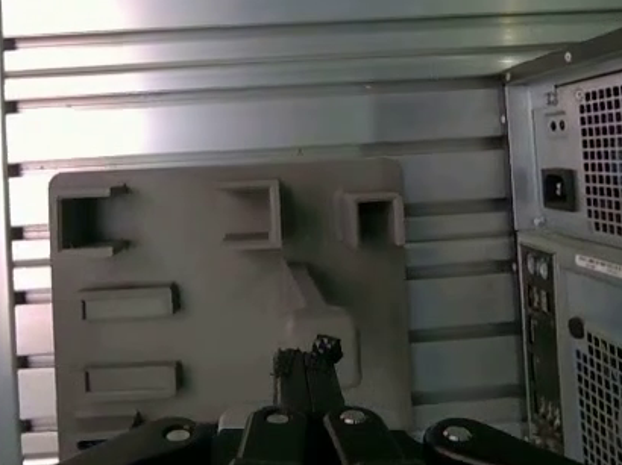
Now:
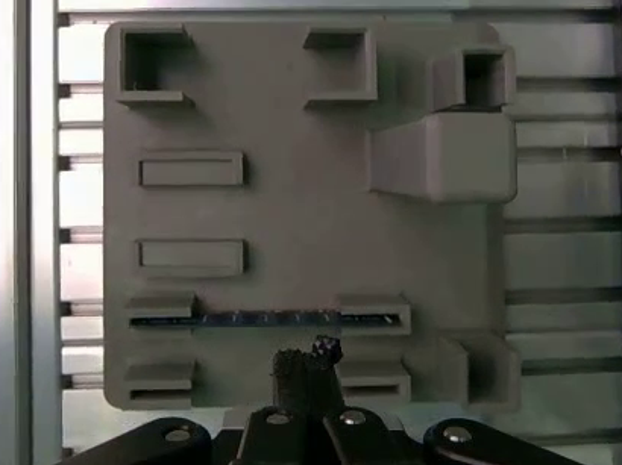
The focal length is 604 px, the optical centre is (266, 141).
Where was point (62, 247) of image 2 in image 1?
[20, 372]
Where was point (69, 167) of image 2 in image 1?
[23, 300]
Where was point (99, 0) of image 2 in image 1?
[44, 152]
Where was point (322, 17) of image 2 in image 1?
[242, 157]
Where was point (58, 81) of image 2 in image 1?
[10, 225]
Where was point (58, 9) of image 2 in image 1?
[7, 162]
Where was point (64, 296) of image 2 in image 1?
[23, 415]
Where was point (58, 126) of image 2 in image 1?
[12, 265]
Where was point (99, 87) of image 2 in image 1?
[46, 229]
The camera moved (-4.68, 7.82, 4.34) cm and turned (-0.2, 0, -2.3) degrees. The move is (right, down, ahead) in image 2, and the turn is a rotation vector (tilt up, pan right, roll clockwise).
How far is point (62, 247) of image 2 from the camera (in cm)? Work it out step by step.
Match in image 1: (20, 372)
Lens distortion: small
Corrected for the turn = (20, 372) rotated by (0.2, 0, 2.3) degrees = (11, 360)
Disparity in y = 360 - 247 = 113 px
Pixels from centre = 360 - 141 = 219 px
Depth = (focal length × move down - pixels from centre × move ahead) / disparity = (604 × 7.82 - 219 × 4.34) / 113 = (4723.28 - 950.46) / 113 = 3772.82 / 113 = 33.4 cm
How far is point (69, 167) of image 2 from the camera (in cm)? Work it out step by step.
Match in image 1: (23, 300)
Lens distortion: small
Corrected for the turn = (23, 300) rotated by (0.2, 0, 2.3) degrees = (17, 288)
Disparity in y = 288 - 167 = 121 px
Pixels from centre = 288 - 141 = 147 px
Depth = (focal length × move down - pixels from centre × move ahead) / disparity = (604 × 7.82 - 147 × 4.34) / 121 = (4723.28 - 637.98) / 121 = 4085.3 / 121 = 33.8 cm
